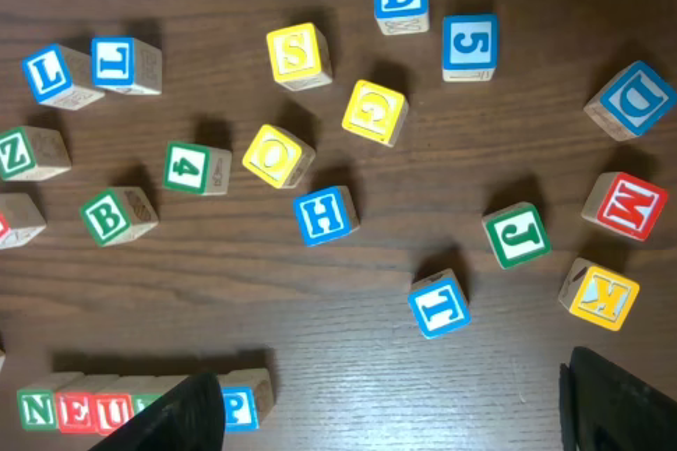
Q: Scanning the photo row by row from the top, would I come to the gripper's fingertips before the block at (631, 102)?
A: no
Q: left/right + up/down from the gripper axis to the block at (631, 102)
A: right 14 cm and up 3 cm
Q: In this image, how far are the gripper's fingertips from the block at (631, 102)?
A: 23 cm
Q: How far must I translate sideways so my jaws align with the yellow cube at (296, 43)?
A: left 5 cm
